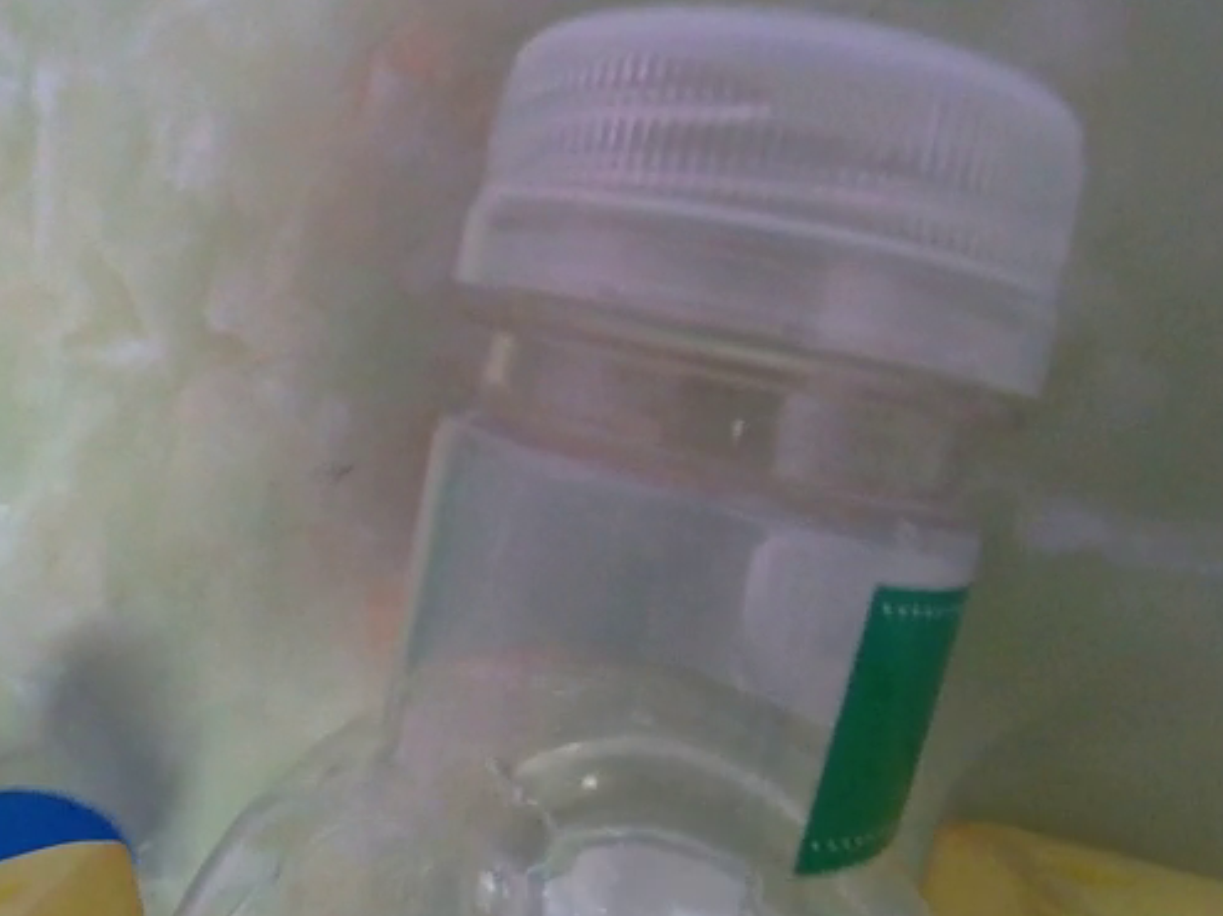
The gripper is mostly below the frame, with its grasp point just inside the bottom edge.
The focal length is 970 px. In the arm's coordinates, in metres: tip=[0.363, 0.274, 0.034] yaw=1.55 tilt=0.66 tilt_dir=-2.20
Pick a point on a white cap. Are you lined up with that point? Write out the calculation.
White cap: pixel (795, 120)
Going straight down, the gripper lands at: (625, 811)
Gap right in the picture ≈ 0.022 m
Gap up in the picture ≈ 0.070 m
Picture right, in the arm's axes = (cos(yaw), sin(yaw)) = (cos(1.55), sin(1.55)) = (0.021, 1.000)
Picture up, in the arm's axes = (-sin(yaw), cos(yaw)) = (-1.000, 0.021)
Move = gap right × picture right + gap up × picture up = 0.022 × (0.021, 1.000) + 0.070 × (-1.000, 0.021) = (-0.070, 0.023) m
New position = tip + move = (0.363, 0.274) + (-0.070, 0.023) = (0.293, 0.297) m
Length of the move = √((-0.070)² + 0.023²) = 0.074 m
Lined up (within 0.02 m)? 0.074 ≥ 0.02, so no
